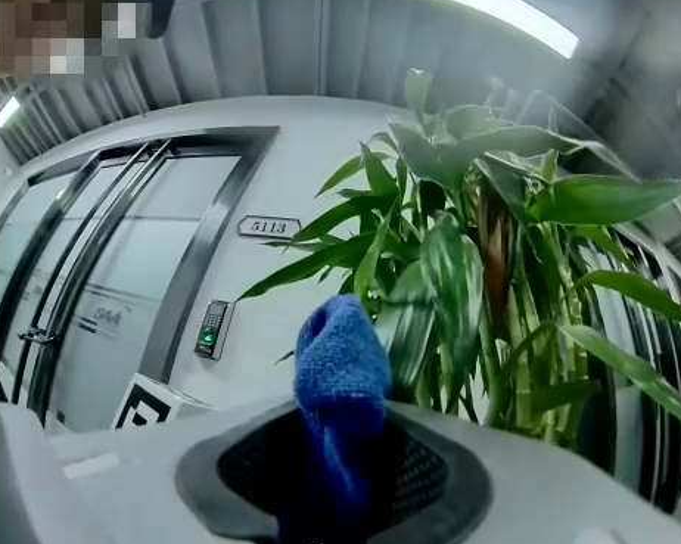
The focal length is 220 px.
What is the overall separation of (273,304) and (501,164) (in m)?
0.682

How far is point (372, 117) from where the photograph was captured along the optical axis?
4.811ft

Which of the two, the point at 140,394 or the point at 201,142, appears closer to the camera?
the point at 140,394

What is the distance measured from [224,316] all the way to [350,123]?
4.740 feet

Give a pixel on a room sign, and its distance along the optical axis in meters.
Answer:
(266, 226), 0.875 meters

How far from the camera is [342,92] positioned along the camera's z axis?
163.0 centimetres

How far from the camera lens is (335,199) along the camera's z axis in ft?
3.171

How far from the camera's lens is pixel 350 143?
1.231 meters

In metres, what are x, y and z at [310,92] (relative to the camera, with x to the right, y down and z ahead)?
(-0.255, -1.560, 1.650)

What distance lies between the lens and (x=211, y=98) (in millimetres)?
1664

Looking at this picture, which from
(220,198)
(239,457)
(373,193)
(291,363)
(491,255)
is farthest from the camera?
(220,198)

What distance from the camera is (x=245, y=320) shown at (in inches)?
26.59

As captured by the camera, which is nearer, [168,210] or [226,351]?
[226,351]

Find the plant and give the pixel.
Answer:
[513, 282]

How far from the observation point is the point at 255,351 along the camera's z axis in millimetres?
626

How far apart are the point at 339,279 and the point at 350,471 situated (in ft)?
2.286

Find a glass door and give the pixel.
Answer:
(86, 298)

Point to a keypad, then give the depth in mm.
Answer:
(211, 329), 624 mm

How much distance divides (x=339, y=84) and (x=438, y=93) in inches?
31.75

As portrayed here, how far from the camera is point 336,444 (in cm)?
7.2

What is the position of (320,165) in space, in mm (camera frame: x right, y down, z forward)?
(-101, -550, 1099)
